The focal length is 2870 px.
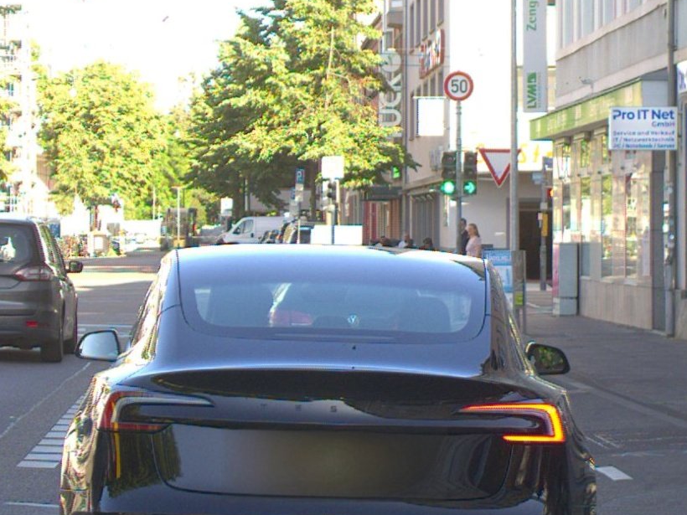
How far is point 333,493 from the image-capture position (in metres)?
8.96

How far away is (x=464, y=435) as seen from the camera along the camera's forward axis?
29.4 ft

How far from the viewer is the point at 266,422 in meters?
8.91

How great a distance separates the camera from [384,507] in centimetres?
892

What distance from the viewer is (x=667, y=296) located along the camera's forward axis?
147ft

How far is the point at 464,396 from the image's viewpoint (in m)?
9.04

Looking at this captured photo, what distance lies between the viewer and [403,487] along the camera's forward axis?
352 inches

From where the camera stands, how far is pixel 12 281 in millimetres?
32410

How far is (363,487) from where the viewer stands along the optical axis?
8926 mm

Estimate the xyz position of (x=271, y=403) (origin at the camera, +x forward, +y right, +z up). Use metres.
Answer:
(9.04, -0.23, -0.45)
